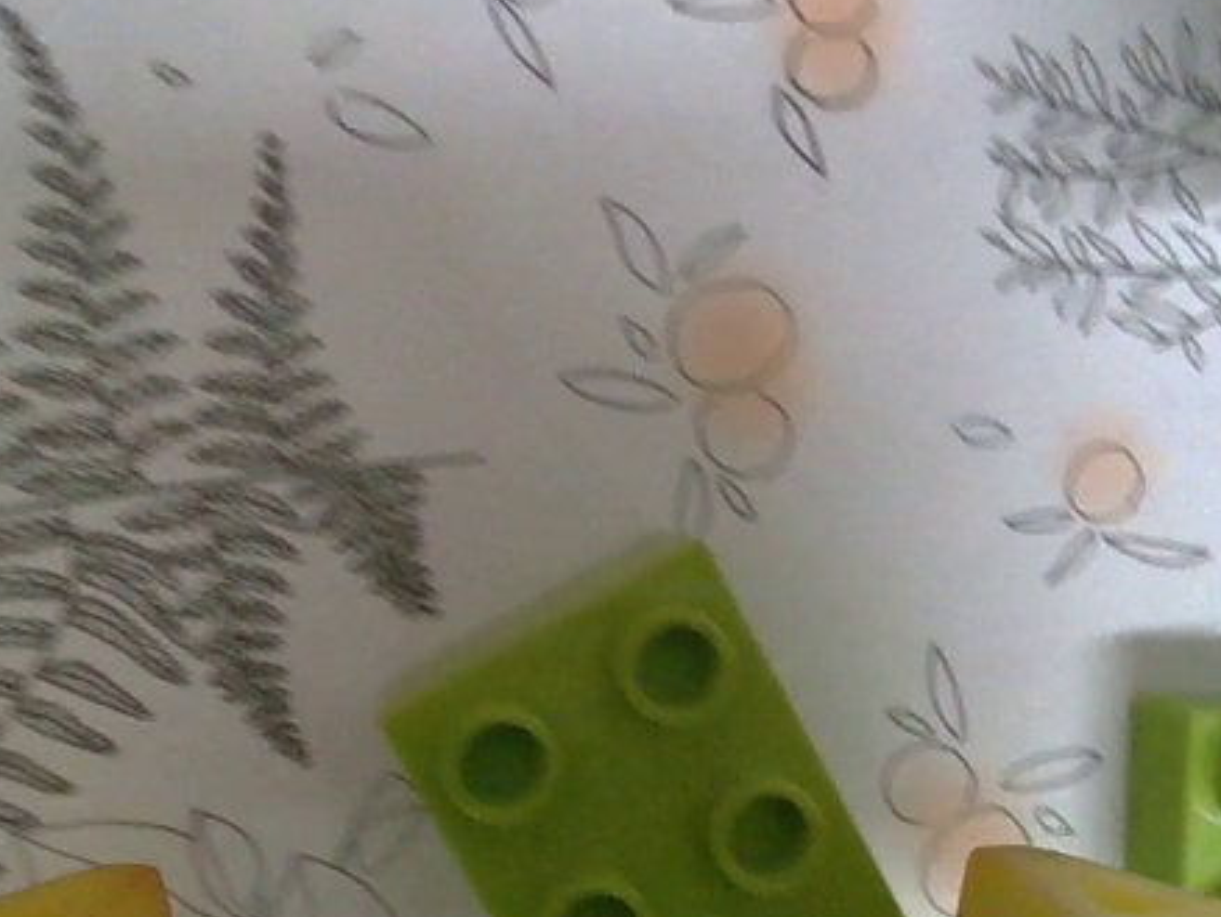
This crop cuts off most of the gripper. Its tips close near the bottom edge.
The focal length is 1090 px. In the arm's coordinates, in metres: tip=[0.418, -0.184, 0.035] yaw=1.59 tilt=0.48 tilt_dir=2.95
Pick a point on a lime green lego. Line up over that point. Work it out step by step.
Lime green lego: at (625, 784)
Where the gripper would land: (565, 911)
Gap right in the image: about 0.005 m
Gap up in the image: about 0.011 m
Image right, in the arm's axes = (cos(yaw), sin(yaw)) = (cos(1.59), sin(1.59)) = (-0.019, 1.000)
Image up, in the arm's axes = (-sin(yaw), cos(yaw)) = (-1.000, -0.019)
Move = gap right * image right + gap up * image up = 0.005 * (-0.019, 1.000) + 0.011 * (-1.000, -0.019) = (-0.011, 0.005) m
Target = tip + move = (0.418, -0.184) + (-0.011, 0.005) = (0.407, -0.179) m
Length of the move = sqrt((-0.011)^2 + 0.005^2) = 0.012 m
Lined up before moving (within 0.02 m)? 0.012 < 0.02, so yes
